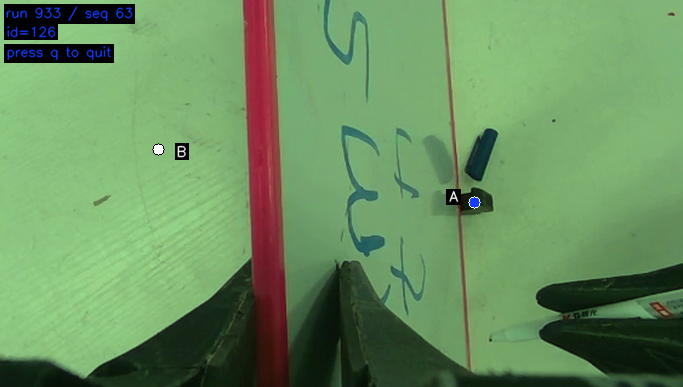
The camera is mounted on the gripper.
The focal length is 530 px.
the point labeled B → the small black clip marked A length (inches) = 9.2
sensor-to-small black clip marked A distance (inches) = 15.6
